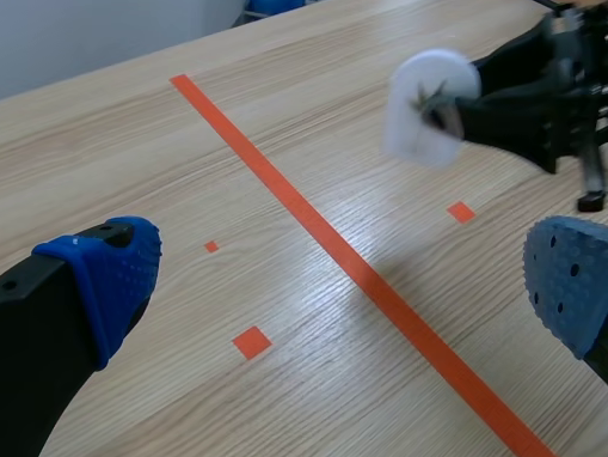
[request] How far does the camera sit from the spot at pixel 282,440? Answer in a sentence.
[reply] Relative to the camera, the spot at pixel 282,440 sits at a depth of 290 mm.
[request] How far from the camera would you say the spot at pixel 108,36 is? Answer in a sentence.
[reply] The depth of the spot at pixel 108,36 is 1289 mm.
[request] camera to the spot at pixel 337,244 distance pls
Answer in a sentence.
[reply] In camera coordinates, the spot at pixel 337,244 has a depth of 387 mm.
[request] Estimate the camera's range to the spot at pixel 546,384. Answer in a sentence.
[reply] The depth of the spot at pixel 546,384 is 318 mm.
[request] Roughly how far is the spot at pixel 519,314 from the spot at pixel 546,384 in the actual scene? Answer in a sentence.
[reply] The distance separating the spot at pixel 519,314 and the spot at pixel 546,384 is roughly 54 mm.
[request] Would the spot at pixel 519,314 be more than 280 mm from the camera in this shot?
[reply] Yep
